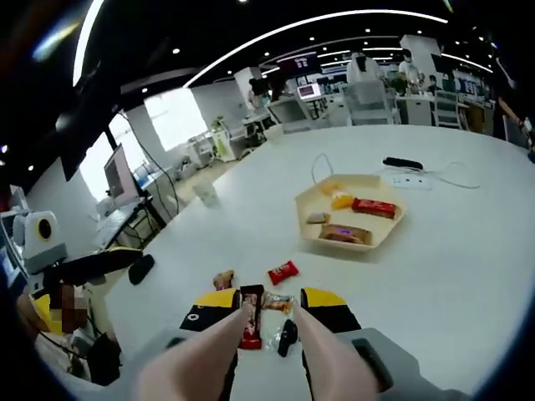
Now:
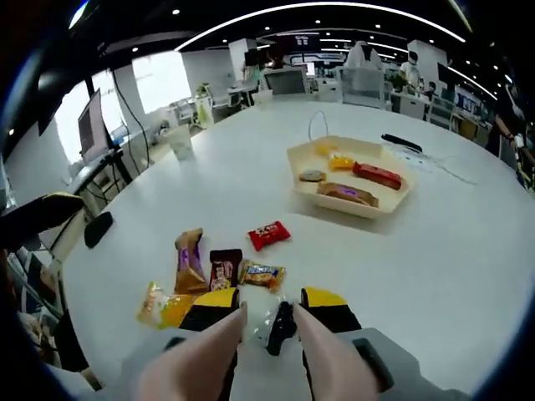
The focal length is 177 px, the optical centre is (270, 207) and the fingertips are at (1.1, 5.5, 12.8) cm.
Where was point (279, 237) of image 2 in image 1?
[291, 273]
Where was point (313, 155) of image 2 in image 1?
[319, 194]
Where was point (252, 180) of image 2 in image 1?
[269, 225]
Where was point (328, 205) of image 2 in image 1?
[328, 245]
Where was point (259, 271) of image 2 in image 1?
[276, 300]
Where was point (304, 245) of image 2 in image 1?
[311, 278]
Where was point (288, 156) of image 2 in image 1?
[296, 203]
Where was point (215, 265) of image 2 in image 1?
[244, 296]
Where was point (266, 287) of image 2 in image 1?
[280, 310]
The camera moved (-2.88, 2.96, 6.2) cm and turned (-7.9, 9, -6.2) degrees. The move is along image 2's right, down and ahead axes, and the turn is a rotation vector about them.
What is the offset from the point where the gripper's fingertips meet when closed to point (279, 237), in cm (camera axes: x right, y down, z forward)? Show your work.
Match in image 1: (291, 273)
Lens distortion: small
Without the rotation = (291, 273) rotated by (7.9, -9, 6.2) degrees = (257, 247)
Shift in x = 257 - 279 = -22 px
Pixels from centre = 257 - 270 = -13 px
Depth = (focal length * move right - pixels from centre * move ahead) / shift = (177 * (-2.88) - (-13) * 6.2) / (-22) = (-509.76 - (-80.6)) / (-22) = -429.16 / (-22) = 19.5 cm
Right of the camera = (x - centre x) * depth / focal length = (279 - 270) * 19.5 / 177 = 1.0 cm
Down from the camera = (y - centre y) * depth / focal length = (237 - 207) * 19.5 / 177 = 3.3 cm
From the fingertips = (right, down, depth) - fingertips = (1.0, 3.3, 19.5) - (1.1, 5.5, 12.8) = (-0.1, -2.2, 6.7) cm
Between the fingers? no
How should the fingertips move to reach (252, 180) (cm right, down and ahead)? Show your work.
Match in image 1: (269, 225)
Lens distortion: small
Without the rotation = (269, 225) rotated by (7.9, -9, 6.2) degrees = (240, 199)
Shift in y = 199 - 180 = 19 px
Pixels from centre = 199 - 207 = -8 px
Depth = (focal length * move down - pixels from centre * move ahead) / shift = (177 * 2.96 - (-8) * 6.2) / 19 = (523.92 - (-49.6)) / 19 = 573.52 / 19 = 30.2 cm
Right of the camera = (x - centre x) * depth / focal length = (252 - 270) * 30.2 / 177 = -3.1 cm
Down from the camera = (y - centre y) * depth / focal length = (180 - 207) * 30.2 / 177 = -4.6 cm
From the fingertips = (right, down, depth) - fingertips = (-3.1, -4.6, 30.2) - (1.1, 5.5, 12.8) = (-4.2, -10.1, 17.4) cm
Between the fingers? no
